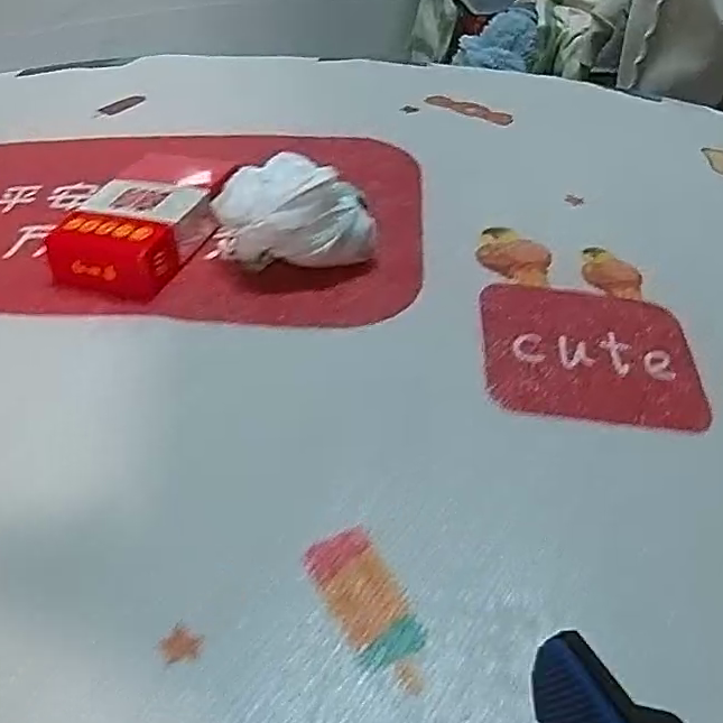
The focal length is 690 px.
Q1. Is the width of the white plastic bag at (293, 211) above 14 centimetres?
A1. No

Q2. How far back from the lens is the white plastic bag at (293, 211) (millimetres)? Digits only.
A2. 264

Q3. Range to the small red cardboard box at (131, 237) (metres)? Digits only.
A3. 0.278

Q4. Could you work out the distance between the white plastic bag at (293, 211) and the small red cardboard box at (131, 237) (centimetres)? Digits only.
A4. 6.9

